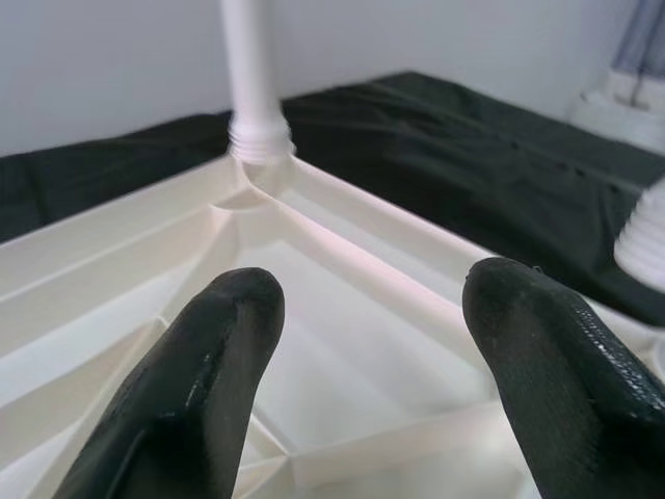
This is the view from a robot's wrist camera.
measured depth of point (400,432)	18.4 cm
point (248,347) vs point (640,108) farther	point (640,108)
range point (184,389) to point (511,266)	7.0 cm
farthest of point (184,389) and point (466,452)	point (466,452)
